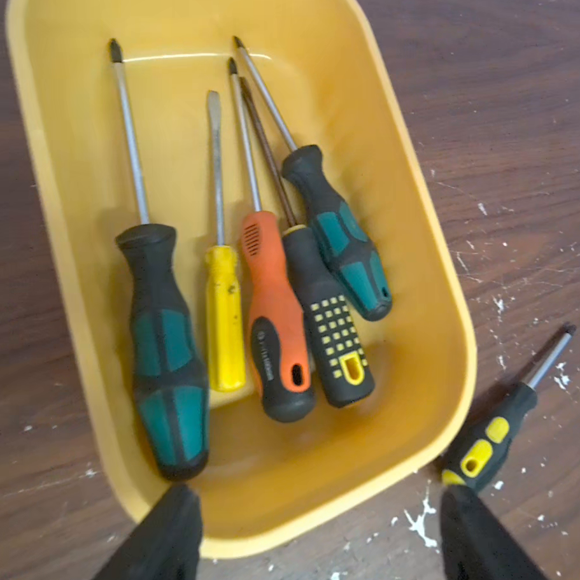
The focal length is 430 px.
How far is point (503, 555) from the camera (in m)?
0.070
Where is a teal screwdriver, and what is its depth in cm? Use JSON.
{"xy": [168, 371], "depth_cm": 18.4}
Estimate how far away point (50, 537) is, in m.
0.184
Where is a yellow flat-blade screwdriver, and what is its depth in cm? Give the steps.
Pixel: (223, 297)
Opposite edges: (209, 92), (228, 391)
Apparent size = sqrt((228 - 209)**2 + (391 - 92)**2) = 300 px
Real size ~ 16.1 cm
Distance from the camera = focal length * real size / apparent size = 430 * 16.1 / 300 = 23.1 cm
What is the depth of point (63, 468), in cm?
19.1
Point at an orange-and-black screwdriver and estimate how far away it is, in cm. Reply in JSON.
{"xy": [274, 316], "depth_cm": 21.1}
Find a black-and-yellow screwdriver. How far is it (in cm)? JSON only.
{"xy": [477, 451], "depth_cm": 24.6}
